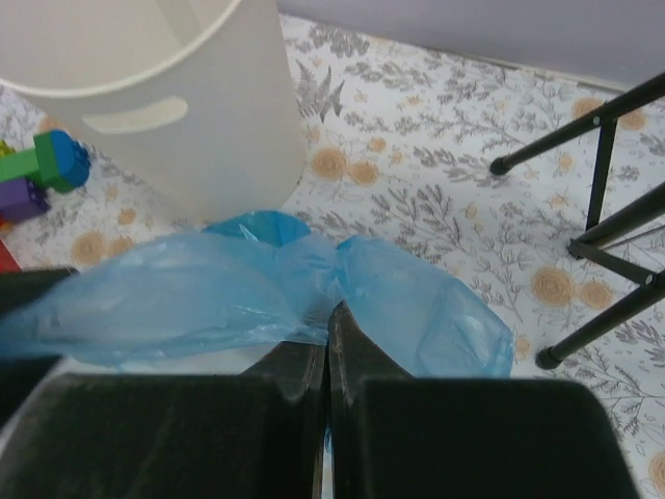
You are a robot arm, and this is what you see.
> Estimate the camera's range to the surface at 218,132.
28.0 centimetres
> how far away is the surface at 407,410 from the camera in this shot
3.2 centimetres
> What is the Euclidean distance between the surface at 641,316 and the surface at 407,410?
45.2 centimetres
